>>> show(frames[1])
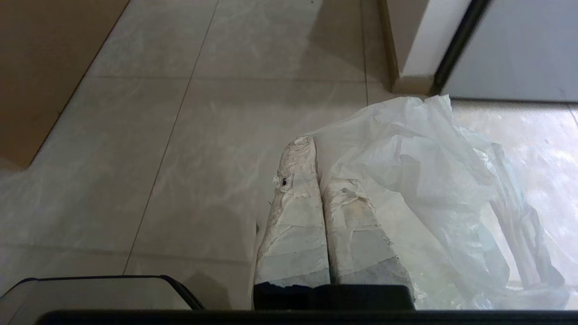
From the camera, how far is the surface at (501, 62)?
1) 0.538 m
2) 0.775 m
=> 2)
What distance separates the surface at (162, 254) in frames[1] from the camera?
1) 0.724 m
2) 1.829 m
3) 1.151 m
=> 1)
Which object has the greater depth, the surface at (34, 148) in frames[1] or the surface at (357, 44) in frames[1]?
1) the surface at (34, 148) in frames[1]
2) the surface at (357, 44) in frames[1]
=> 2)
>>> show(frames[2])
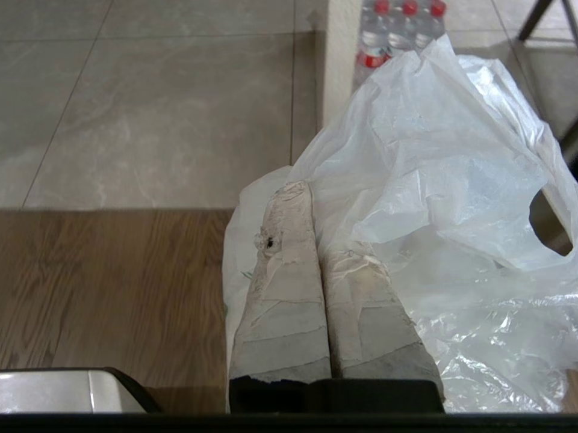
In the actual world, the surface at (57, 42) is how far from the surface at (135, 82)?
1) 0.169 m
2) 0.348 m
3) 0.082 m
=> 2)
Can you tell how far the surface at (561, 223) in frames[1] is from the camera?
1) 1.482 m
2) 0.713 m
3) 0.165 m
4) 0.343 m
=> 2)
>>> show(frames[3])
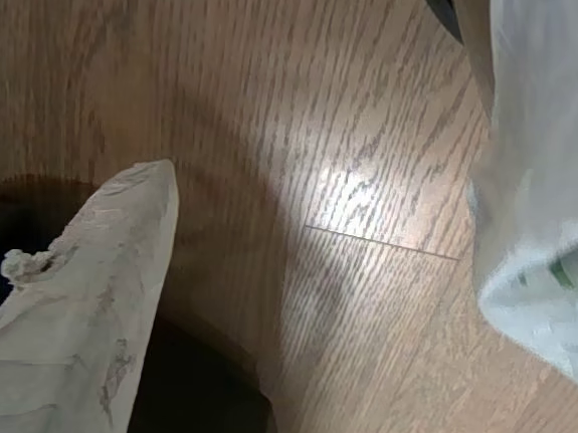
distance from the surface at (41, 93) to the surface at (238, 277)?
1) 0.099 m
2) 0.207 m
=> 2)
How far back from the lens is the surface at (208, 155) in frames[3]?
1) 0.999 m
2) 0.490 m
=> 2)
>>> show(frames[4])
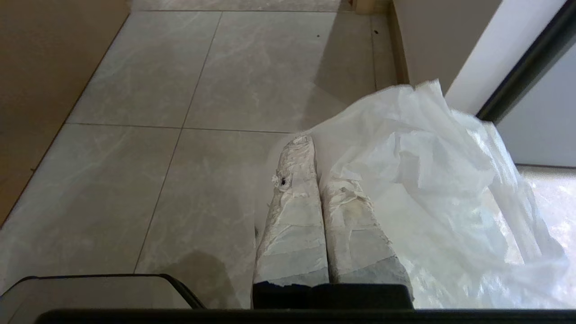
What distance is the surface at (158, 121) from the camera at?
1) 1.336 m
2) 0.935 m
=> 2)
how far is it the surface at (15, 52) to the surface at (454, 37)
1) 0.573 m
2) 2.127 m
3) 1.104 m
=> 3)
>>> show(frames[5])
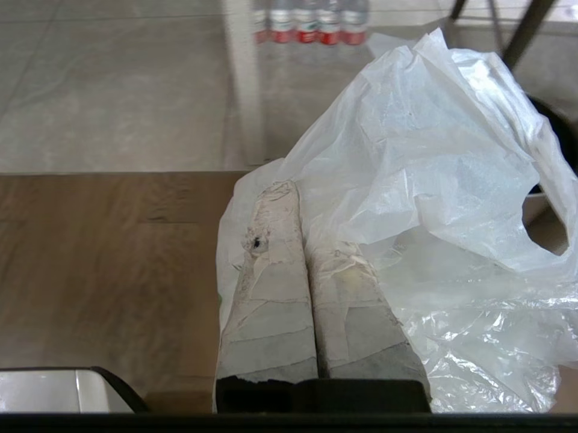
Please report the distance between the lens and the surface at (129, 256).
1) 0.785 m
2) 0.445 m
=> 1)
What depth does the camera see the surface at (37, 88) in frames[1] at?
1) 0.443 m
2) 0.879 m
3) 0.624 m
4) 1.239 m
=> 2)
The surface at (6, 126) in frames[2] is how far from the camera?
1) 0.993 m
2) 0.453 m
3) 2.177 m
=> 1)
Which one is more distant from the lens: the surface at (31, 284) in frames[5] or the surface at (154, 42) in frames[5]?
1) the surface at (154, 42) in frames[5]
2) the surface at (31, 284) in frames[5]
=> 1)
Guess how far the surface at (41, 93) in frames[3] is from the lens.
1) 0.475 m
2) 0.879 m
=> 1)
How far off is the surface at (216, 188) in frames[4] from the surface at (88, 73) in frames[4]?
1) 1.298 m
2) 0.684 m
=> 2)
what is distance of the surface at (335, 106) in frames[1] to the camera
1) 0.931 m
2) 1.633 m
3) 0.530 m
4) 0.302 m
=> 1)
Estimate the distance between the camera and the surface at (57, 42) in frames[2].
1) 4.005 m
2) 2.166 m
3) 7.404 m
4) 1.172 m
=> 4)
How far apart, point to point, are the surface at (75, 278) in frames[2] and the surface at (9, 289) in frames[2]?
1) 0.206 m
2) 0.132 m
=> 2)
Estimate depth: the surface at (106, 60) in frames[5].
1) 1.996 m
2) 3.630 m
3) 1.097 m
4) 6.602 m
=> 3)
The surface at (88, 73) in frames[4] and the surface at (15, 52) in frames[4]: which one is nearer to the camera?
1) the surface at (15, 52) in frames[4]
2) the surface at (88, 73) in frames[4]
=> 1)
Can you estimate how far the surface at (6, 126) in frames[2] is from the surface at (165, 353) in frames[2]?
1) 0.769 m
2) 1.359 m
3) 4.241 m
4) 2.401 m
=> 1)
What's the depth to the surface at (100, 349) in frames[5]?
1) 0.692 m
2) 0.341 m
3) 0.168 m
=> 1)
